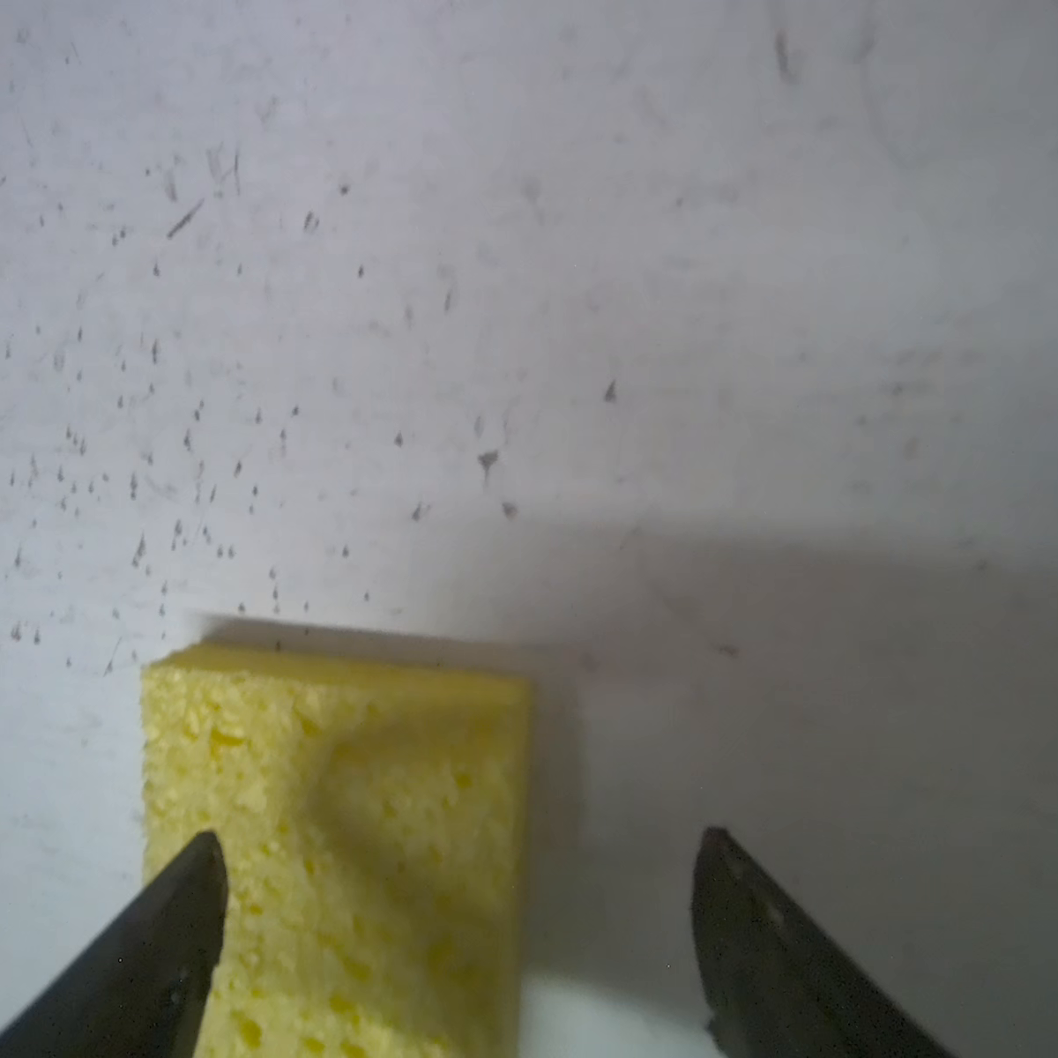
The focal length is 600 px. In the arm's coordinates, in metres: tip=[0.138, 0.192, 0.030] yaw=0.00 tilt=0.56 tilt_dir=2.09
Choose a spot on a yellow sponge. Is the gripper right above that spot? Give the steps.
Yellow sponge: pixel (350, 769)
Spot straight below the gripper: (466, 840)
Gap right in the image ≈ -0.022 m
Gap up in the image ≈ 0.009 m
Image right, in the arm's axes = (cos(yaw), sin(yaw)) = (cos(0.00), sin(0.00)) = (1.000, 0.000)
Image up, in the arm's axes = (-sin(yaw), cos(yaw)) = (0.000, 1.000)
Move = gap right × image right + gap up × image up = -0.022 × (1.000, 0.000) + 0.009 × (0.000, 1.000) = (-0.022, 0.009) m
Target = tip + move = (0.138, 0.192) + (-0.022, 0.009) = (0.116, 0.201) m
Distance to move = √((-0.022)² + 0.009²) = 0.024 m
Lined up (within 0.02 m)? 0.024 ≥ 0.02, so no
